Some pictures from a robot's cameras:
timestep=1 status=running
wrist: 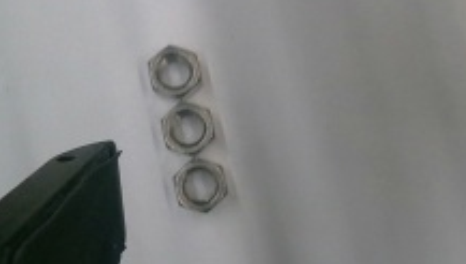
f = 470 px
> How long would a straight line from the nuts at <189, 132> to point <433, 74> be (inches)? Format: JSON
{"answer_in": 4.5}
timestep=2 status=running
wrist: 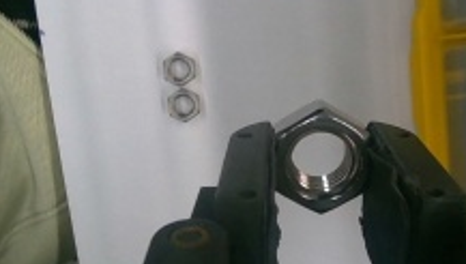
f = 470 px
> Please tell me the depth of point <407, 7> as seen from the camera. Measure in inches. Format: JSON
{"answer_in": 12.9}
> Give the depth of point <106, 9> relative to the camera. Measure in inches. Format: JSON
{"answer_in": 12.7}
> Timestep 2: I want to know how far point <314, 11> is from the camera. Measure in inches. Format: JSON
{"answer_in": 12.8}
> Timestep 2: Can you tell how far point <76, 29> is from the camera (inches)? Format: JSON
{"answer_in": 12.7}
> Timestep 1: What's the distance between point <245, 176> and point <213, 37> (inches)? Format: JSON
{"answer_in": 2.5}
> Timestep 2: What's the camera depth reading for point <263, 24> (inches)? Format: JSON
{"answer_in": 12.9}
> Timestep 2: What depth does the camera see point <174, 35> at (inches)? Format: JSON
{"answer_in": 12.8}
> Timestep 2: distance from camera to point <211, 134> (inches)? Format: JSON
{"answer_in": 13.3}
